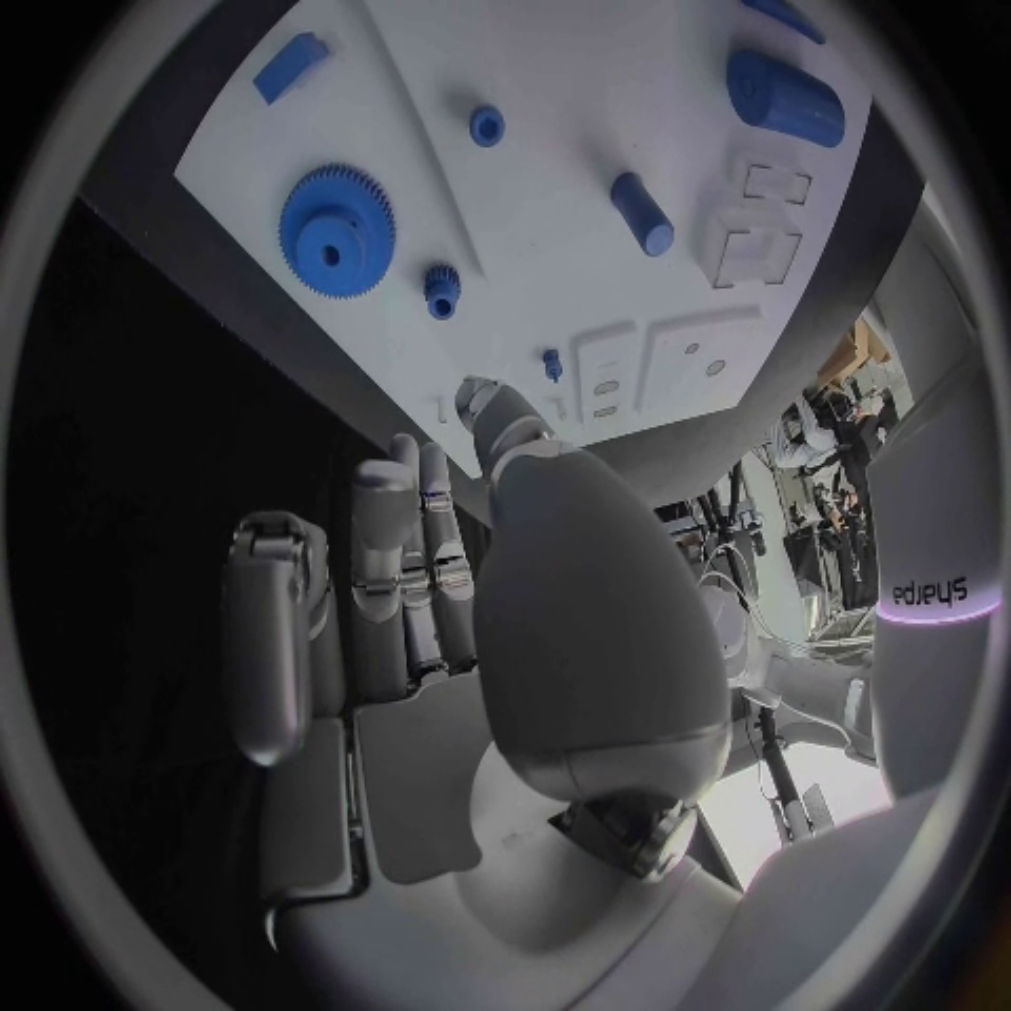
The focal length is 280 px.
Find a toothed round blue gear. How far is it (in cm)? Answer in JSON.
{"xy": [443, 289], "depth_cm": 13.6}
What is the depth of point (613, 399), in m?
0.258
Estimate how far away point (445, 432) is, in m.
0.285
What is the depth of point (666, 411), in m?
0.294
